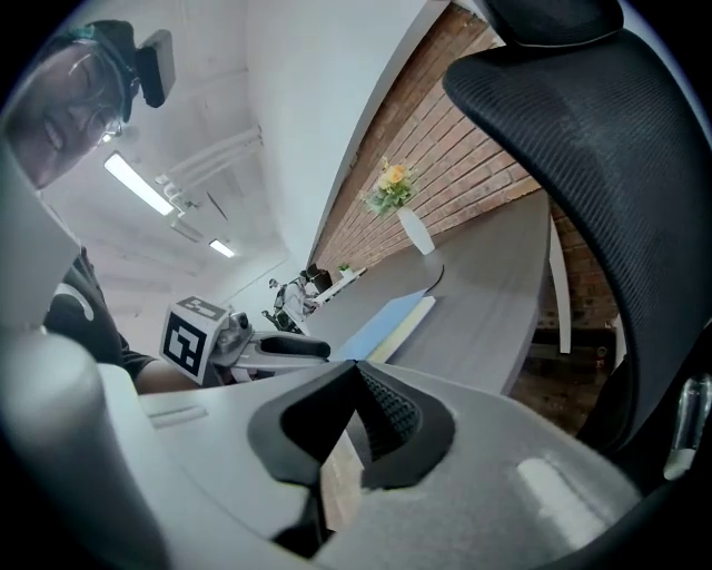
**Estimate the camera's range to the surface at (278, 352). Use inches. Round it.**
About 8 in.

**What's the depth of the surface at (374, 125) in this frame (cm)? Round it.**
The depth is 69 cm.

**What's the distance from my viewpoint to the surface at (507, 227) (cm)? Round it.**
Estimated at 33 cm.

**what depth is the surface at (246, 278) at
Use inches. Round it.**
168 in from the camera.

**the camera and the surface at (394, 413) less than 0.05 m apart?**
No

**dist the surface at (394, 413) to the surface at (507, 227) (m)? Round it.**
I get 0.50 m.

